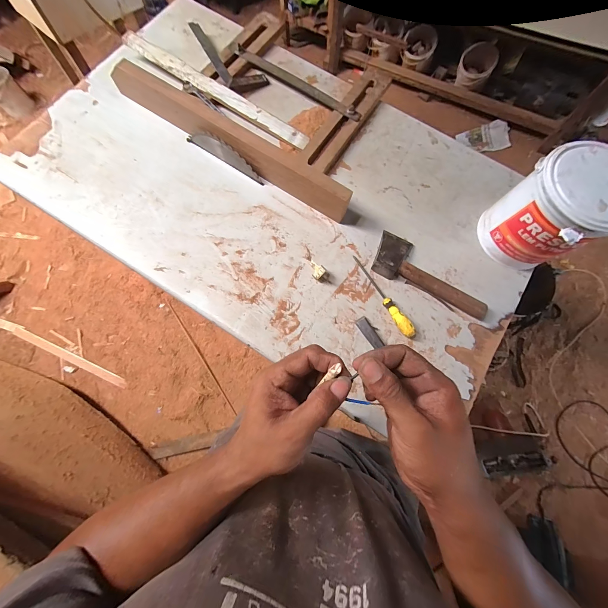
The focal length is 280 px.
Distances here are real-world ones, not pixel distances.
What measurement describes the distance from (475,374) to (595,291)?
1315 millimetres

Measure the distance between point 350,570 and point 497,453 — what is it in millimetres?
1229

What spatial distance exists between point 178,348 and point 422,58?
6.487 feet

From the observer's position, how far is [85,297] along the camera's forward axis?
134.4 cm

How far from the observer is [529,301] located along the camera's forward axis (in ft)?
3.40

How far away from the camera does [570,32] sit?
122.1 centimetres

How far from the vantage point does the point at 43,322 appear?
4.338 feet

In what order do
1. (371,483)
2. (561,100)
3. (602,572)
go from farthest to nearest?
(561,100) → (602,572) → (371,483)

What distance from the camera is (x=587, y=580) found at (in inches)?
40.07

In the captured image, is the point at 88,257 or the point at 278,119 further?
the point at 88,257

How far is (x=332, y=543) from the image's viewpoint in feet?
0.82

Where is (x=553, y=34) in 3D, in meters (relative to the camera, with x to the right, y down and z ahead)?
(1.133, -1.223, 1.264)

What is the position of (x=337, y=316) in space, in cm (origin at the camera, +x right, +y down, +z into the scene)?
(7.3, 2.7, 60.9)

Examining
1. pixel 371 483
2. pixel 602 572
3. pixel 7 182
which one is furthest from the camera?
pixel 602 572

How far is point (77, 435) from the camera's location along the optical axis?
3.212 feet

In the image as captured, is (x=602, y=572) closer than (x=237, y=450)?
No

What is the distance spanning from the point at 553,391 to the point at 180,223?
1644mm

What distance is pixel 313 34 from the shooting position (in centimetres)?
168.0

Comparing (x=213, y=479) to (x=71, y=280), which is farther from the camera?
(x=71, y=280)

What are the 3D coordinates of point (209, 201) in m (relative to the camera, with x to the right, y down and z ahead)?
(-0.216, -0.235, 0.638)

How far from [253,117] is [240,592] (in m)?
0.81

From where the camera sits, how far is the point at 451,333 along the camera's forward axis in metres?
0.61

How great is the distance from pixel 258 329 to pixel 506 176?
725 millimetres
